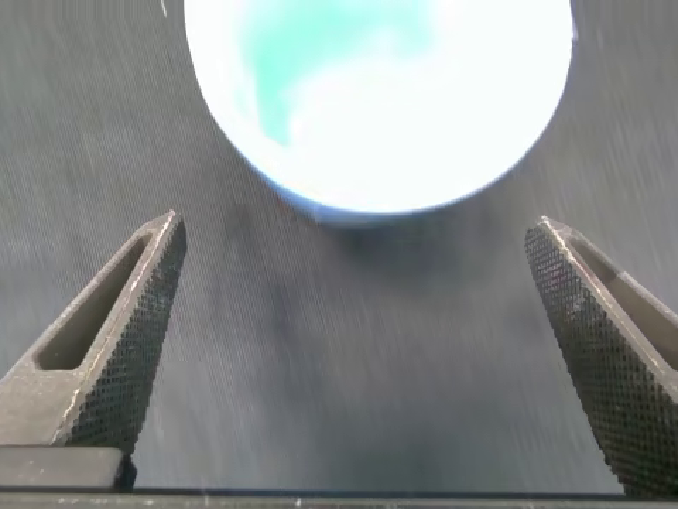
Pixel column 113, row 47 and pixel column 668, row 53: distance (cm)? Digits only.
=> 23.8
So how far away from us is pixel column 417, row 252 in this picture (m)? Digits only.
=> 0.190
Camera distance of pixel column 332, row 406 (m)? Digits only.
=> 0.184
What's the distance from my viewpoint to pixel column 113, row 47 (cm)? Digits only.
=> 19.0
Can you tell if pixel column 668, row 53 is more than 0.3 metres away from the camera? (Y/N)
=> N
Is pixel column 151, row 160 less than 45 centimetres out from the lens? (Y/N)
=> Y
